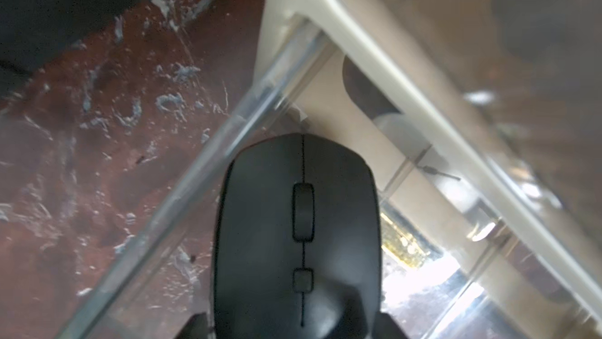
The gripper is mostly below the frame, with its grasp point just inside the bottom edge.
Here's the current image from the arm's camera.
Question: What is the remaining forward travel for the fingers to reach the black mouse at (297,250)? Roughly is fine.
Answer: Estimated 12 mm.

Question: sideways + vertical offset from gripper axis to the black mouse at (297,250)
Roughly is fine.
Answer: Go 2 mm to the right and 18 mm up.

